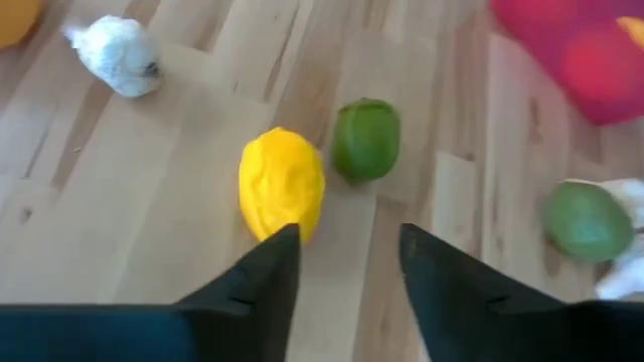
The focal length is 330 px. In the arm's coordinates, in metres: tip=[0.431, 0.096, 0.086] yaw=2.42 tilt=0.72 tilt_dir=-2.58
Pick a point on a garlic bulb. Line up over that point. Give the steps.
Garlic bulb: at (115, 45)
Where the gripper would land: (303, 265)
Error right in the picture ≈ -0.110 m
Error up in the picture ≈ 0.105 m
Picture right, in the arm's axes = (cos(yaw), sin(yaw)) = (cos(2.42), sin(2.42)) = (-0.751, 0.661)
Picture up, in the arm's axes = (-sin(yaw), cos(yaw)) = (-0.661, -0.751)
Move = error right × picture right + error up × picture up = -0.110 × (-0.751, 0.661) + 0.105 × (-0.661, -0.751) = (0.013, -0.152) m
New position = tip + move = (0.431, 0.096) + (0.013, -0.152) = (0.444, -0.056) m
Distance to move = √(0.013² + (-0.152)²) = 0.153 m
Lined up before moving (within 0.02 m)? 0.153 ≥ 0.02, so no
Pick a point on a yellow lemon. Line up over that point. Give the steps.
Yellow lemon: at (280, 165)
Where the gripper would land: (303, 265)
Error right in the picture ≈ -0.021 m
Error up in the picture ≈ 0.045 m
Picture right, in the arm's axes = (cos(yaw), sin(yaw)) = (cos(2.42), sin(2.42)) = (-0.751, 0.661)
Picture up, in the arm's axes = (-sin(yaw), cos(yaw)) = (-0.661, -0.751)
Move = error right × picture right + error up × picture up = -0.021 × (-0.751, 0.661) + 0.045 × (-0.661, -0.751) = (-0.014, -0.048) m
New position = tip + move = (0.431, 0.096) + (-0.014, -0.048) = (0.417, 0.048) m
Distance to move = √((-0.014)² + (-0.048)²) = 0.050 m
Lined up before moving (within 0.02 m)? 0.050 ≥ 0.02, so no
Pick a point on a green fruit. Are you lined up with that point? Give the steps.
Green fruit: at (589, 226)
Where the gripper would land: (303, 265)
Error right in the picture ≈ 0.199 m
Error up in the picture ≈ 0.028 m
Picture right, in the arm's axes = (cos(yaw), sin(yaw)) = (cos(2.42), sin(2.42)) = (-0.751, 0.661)
Picture up, in the arm's axes = (-sin(yaw), cos(yaw)) = (-0.661, -0.751)
Move = error right × picture right + error up × picture up = 0.199 × (-0.751, 0.661) + 0.028 × (-0.661, -0.751) = (-0.168, 0.111) m
New position = tip + move = (0.431, 0.096) + (-0.168, 0.111) = (0.263, 0.207) m
Distance to move = √((-0.168)² + 0.111²) = 0.201 m
Lined up (within 0.02 m)? 0.201 ≥ 0.02, so no
